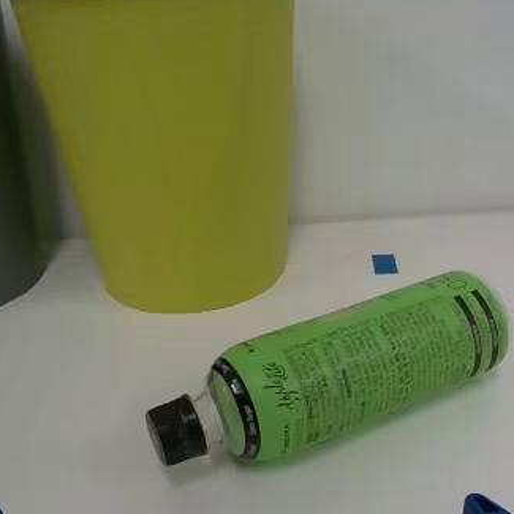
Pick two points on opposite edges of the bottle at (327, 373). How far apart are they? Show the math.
Physical size ≈ 6.1 cm
Edges: (308, 321), (349, 431)
Size in the image = √((349 − 308)² + (431 − 321)²) = 117 px
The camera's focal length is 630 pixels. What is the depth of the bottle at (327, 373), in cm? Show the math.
Depth = focal length × physical size / size in the image = 630 × 6.1 / 117 = 32.8 cm
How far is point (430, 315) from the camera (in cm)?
33.4
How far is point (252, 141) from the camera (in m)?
0.426
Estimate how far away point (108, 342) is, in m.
0.457
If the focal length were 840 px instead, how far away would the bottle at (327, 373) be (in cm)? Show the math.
Depth = focal length × physical size / size in the image = 840 × 6.1 / 117 = 43.8 cm
